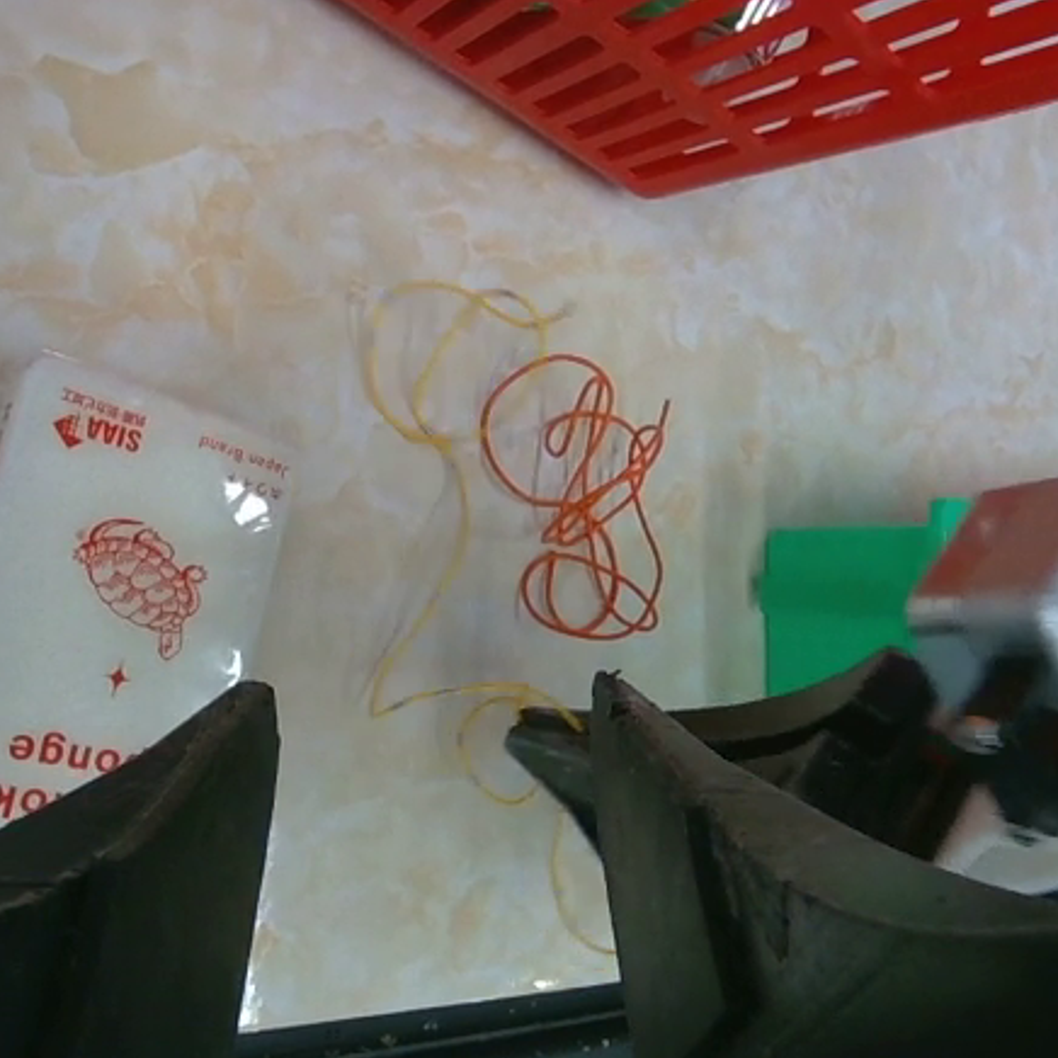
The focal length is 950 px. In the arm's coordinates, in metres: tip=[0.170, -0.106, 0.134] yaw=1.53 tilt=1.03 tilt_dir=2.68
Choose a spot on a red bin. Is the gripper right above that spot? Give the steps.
Red bin: at (673, 93)
Spot straight below the gripper: (211, 670)
Error right in the picture ≈ 0.121 m
Error up in the picture ≈ 0.160 m
Picture right, in the arm's axes = (cos(yaw), sin(yaw)) = (cos(1.53), sin(1.53)) = (0.041, 0.999)
Picture up, in the arm's axes = (-sin(yaw), cos(yaw)) = (-0.999, 0.041)
Move = error right · picture right + error up · picture up = 0.121 · (0.041, 0.999) + 0.160 · (-0.999, 0.041) = (-0.155, 0.127) m
Goal = tip + move = (0.170, -0.106) + (-0.155, 0.127) = (0.015, 0.021) m
Distance to move = √((-0.155)² + 0.127²) = 0.200 m
Lined up (within 0.02 m)? 0.200 ≥ 0.02, so no
